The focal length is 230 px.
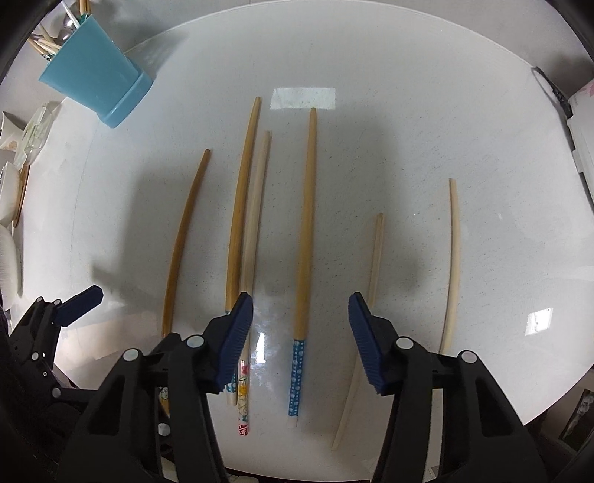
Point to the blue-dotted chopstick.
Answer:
(303,260)

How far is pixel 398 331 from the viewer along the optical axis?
0.451 ft

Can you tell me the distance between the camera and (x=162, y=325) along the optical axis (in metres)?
0.15

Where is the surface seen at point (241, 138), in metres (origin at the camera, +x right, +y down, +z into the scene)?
(-0.046, -0.078, 0.156)

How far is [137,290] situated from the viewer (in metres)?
0.16

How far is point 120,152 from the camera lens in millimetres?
169

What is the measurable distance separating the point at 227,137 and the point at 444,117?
180 mm

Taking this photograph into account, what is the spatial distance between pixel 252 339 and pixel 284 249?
66 millimetres

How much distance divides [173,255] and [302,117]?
14.2 centimetres

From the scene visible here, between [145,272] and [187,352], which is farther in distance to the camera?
[145,272]

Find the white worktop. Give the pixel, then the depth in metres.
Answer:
(446, 112), 0.144 metres

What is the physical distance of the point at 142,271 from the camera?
15.6cm

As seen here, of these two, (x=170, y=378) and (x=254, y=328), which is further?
(x=254, y=328)

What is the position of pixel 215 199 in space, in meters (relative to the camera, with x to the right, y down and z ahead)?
(-0.062, -0.030, 0.154)

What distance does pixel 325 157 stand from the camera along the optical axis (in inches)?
5.89

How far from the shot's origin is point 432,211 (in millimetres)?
141

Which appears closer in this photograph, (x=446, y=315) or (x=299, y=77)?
(x=446, y=315)

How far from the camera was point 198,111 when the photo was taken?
16.2cm

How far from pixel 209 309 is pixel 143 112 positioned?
0.21 metres
